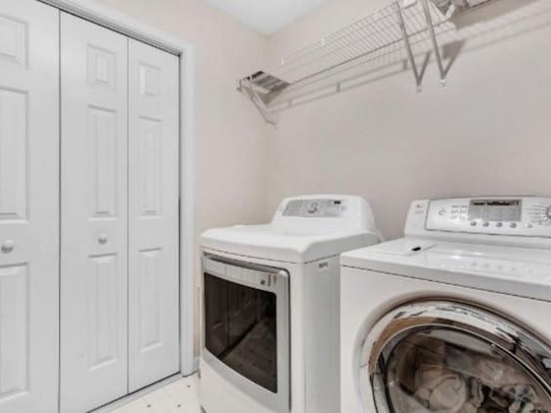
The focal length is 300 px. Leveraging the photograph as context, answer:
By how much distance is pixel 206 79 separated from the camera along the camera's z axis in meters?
1.84

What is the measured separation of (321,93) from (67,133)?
138 centimetres

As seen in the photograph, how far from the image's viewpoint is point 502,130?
120 centimetres

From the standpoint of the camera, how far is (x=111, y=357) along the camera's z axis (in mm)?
1498

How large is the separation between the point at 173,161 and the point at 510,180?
165cm

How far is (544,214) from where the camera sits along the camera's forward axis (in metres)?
0.97

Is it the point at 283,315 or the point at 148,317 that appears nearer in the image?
the point at 283,315

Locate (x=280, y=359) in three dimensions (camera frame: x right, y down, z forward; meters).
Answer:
(0.02, 0.55, 1.05)

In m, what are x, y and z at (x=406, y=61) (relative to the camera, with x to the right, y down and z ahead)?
(0.66, -0.73, 1.48)

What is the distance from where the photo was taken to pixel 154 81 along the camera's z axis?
1.64m

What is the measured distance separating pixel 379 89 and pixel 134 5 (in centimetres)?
135

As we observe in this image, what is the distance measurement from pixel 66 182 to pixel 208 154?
75 cm

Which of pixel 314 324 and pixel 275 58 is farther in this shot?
pixel 275 58

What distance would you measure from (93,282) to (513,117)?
2.00 metres

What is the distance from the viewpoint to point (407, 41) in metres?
1.35

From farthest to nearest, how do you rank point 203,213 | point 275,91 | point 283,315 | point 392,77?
point 275,91 → point 203,213 → point 392,77 → point 283,315

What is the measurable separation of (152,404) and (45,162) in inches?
49.7

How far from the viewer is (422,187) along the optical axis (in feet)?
4.69

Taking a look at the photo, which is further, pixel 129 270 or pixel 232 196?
pixel 232 196

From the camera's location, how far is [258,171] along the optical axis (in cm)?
216

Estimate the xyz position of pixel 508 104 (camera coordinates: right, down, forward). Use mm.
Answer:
(951, -416, 1188)

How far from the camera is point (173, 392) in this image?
159 cm

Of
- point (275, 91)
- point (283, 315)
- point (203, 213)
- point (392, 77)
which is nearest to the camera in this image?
point (283, 315)
